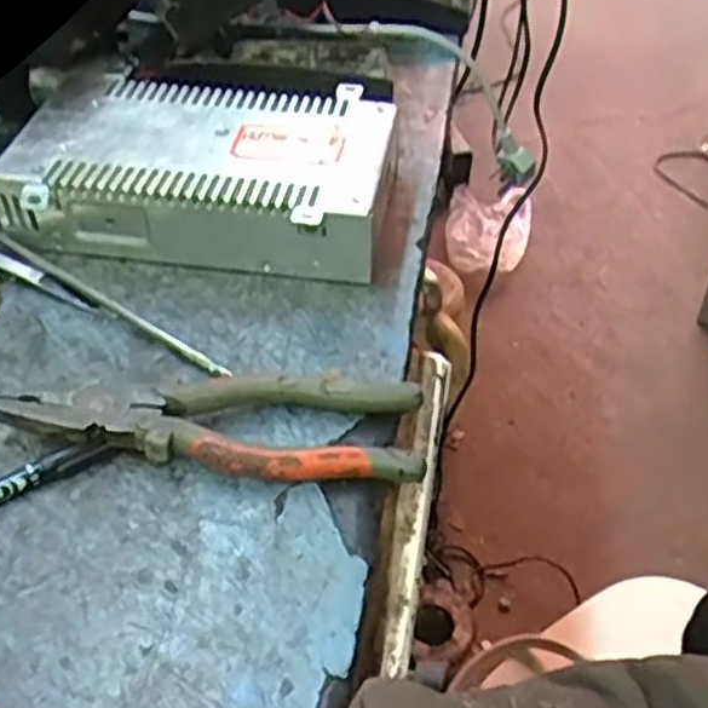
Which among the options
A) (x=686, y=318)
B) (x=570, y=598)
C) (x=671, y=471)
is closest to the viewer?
(x=570, y=598)

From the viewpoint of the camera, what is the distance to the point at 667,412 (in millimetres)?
1545

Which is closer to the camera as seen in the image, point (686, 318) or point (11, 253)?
point (11, 253)

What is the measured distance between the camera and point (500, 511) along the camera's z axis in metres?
1.404

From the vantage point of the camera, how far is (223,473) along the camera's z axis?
416mm

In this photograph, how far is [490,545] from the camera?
1355 mm

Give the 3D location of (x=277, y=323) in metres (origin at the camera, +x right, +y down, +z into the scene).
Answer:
(-0.041, -0.016, 0.491)

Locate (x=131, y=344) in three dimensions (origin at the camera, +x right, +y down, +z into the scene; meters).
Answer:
(-0.118, -0.005, 0.482)

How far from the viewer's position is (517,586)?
1.293 meters

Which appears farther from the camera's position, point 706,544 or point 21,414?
point 706,544

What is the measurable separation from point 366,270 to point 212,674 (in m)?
0.235

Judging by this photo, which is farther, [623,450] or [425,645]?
[623,450]

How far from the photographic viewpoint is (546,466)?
146.8 centimetres

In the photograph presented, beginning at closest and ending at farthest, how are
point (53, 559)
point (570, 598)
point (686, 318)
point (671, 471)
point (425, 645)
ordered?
point (53, 559) → point (425, 645) → point (570, 598) → point (671, 471) → point (686, 318)

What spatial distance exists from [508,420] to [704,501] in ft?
1.071

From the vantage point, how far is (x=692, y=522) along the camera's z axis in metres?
1.371

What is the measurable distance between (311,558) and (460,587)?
0.938 m

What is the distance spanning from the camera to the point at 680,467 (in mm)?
1434

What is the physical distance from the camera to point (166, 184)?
0.498 metres

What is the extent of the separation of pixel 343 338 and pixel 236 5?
28.1cm

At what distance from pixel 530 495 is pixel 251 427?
3.509ft

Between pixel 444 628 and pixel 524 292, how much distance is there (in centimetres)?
77.5

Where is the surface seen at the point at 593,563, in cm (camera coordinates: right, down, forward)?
(34.7, 30.4, 131.3)
